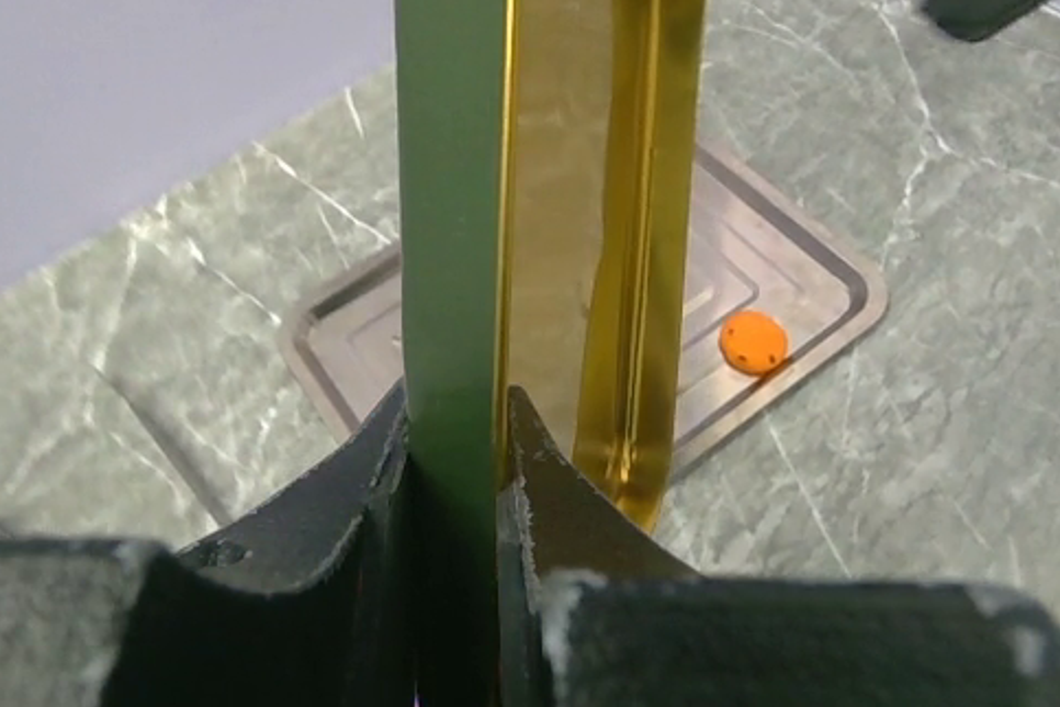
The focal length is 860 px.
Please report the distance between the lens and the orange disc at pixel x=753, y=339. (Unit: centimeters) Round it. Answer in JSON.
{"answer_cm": 55}

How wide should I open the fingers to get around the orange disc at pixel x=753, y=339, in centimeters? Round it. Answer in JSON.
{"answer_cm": 4}

